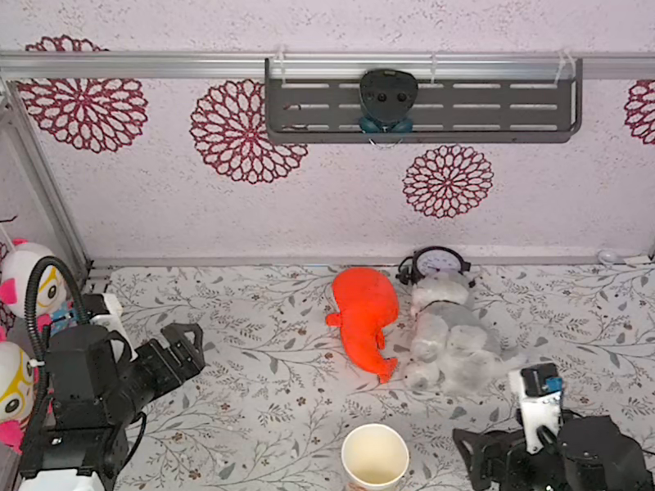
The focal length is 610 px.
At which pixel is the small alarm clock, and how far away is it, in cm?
(426, 260), 121.6 cm
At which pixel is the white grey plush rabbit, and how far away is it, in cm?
(451, 349), 96.6 cm
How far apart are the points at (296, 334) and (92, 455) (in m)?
0.591
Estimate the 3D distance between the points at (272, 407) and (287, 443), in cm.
7.2
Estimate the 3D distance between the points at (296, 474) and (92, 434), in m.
0.426
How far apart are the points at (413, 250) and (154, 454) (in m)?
0.637
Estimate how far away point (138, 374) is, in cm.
69.7
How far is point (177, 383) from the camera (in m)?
0.715
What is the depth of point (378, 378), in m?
1.059
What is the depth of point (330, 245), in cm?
126.2
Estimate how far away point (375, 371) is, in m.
1.055
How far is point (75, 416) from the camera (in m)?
0.602
